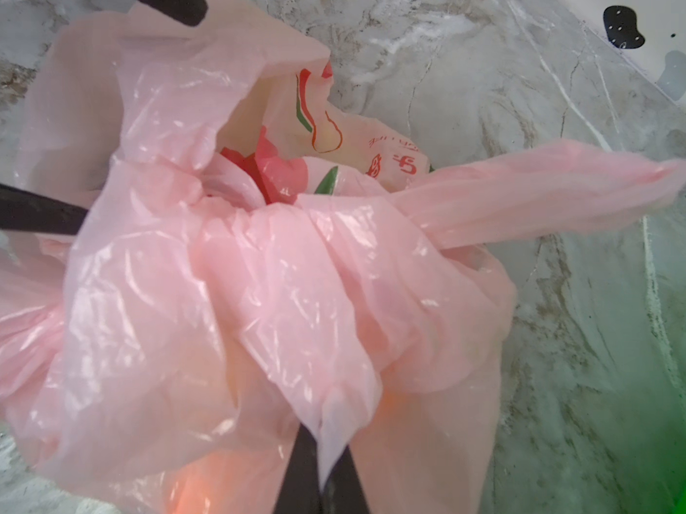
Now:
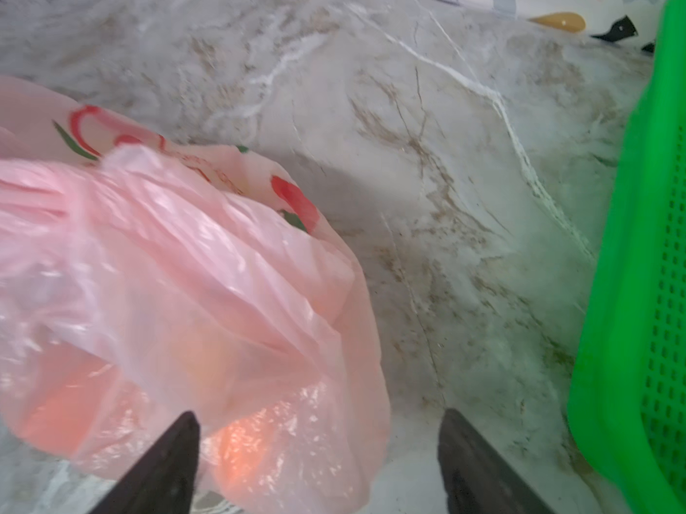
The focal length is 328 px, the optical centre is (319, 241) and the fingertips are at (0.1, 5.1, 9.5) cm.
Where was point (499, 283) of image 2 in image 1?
[589, 422]
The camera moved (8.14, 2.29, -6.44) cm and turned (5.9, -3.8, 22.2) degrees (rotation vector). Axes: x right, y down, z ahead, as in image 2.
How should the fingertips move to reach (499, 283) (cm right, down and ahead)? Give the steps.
Match in image 1: (589, 422)
Lens distortion: small
Without the rotation = (589, 422) rotated by (-5.9, 3.8, -22.2) degrees = (705, 345)
Parallax in x = 705 - 499 = 206 px
Pixels from centre = 705 - 319 = 386 px
Depth = (focal length × move right - pixels from centre × move ahead) / parallax = (328 × 8.14 - 386 × (-6.44)) / 206 = (2669.92 - (-2485.84)) / 206 = 5155.76 / 206 = 25.0 cm
Right of the camera ≈ 13.7 cm
Down from the camera ≈ 3.0 cm
Offset = (right, down, depth) - fingertips = (13.7, 3.0, 25.0) - (0.1, 5.1, 9.5) = (13.6, -2.1, 15.5) cm
Would closing now pinch that exact spot? no
